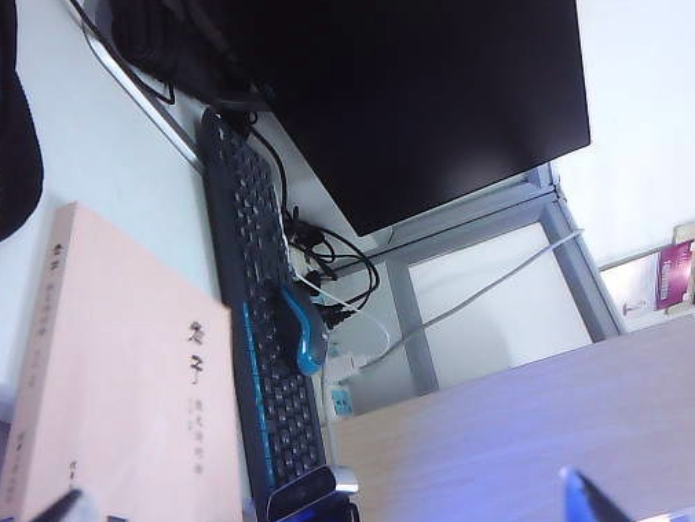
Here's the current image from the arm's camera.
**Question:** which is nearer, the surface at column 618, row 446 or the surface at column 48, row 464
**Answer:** the surface at column 48, row 464

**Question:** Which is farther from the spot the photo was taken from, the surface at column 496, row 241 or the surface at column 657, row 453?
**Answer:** the surface at column 496, row 241

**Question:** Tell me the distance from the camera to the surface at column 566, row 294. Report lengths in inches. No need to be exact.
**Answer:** approximately 36 inches

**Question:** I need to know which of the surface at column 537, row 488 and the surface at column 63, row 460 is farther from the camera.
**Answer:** the surface at column 537, row 488

